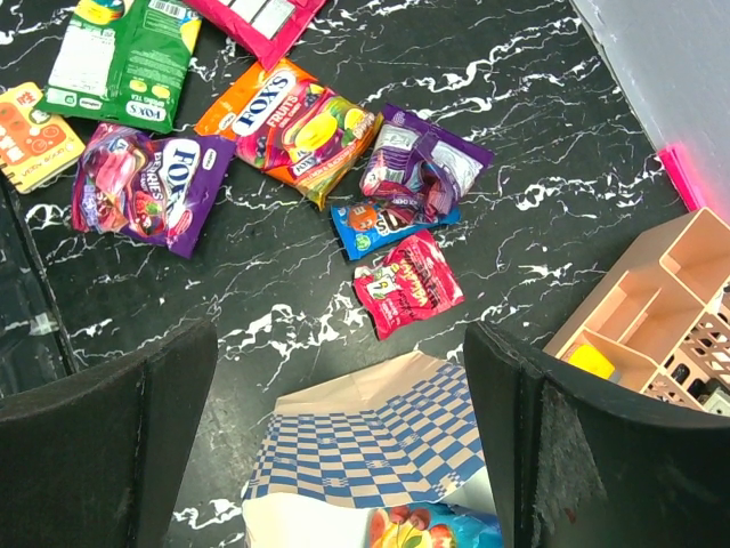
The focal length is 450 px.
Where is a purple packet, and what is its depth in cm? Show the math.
Position in the image: (145, 188)
Endpoints: (79, 166), (213, 199)
Apparent size = √((213 - 79)² + (199 - 166)²) = 138 px
True size ≈ 13.7 cm
Distance from the camera = focal length × true size / apparent size = 450 × 13.7 / 138 = 44.7 cm
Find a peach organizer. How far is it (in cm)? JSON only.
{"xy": [655, 316], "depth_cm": 46.9}
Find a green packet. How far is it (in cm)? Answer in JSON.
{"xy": [120, 69], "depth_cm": 47.8}
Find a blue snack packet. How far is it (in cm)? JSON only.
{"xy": [366, 225], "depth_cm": 47.3}
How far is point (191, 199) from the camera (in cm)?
44.1
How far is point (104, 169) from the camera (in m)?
0.449
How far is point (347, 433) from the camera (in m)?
0.282
